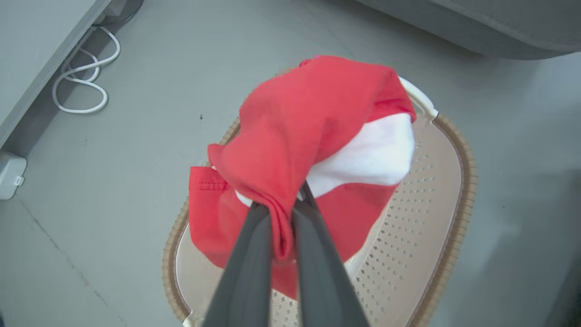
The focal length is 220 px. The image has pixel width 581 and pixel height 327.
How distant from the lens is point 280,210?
7.4 cm

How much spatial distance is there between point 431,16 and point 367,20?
140 millimetres

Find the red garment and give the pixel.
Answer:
(290, 122)

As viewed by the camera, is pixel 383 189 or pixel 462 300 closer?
pixel 383 189

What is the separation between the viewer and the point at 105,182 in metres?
0.417

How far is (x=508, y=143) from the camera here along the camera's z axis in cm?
34.4

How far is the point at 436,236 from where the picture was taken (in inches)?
8.11

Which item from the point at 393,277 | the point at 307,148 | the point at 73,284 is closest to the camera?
the point at 307,148

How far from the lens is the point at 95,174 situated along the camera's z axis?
424mm

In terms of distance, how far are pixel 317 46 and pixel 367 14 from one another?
116 mm

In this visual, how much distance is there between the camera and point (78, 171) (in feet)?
1.410

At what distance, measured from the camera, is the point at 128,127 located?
43.7 centimetres

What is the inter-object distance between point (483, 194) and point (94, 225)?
670 mm

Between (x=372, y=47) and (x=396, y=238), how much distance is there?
33.4 centimetres

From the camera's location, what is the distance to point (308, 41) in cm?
43.2

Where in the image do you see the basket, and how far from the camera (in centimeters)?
[463, 181], 20.0 centimeters

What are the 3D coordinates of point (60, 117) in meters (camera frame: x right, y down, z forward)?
(-0.504, -0.086, 0.464)

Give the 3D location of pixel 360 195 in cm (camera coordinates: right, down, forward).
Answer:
(2.9, 1.6, 9.3)

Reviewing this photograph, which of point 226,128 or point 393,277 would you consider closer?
point 393,277
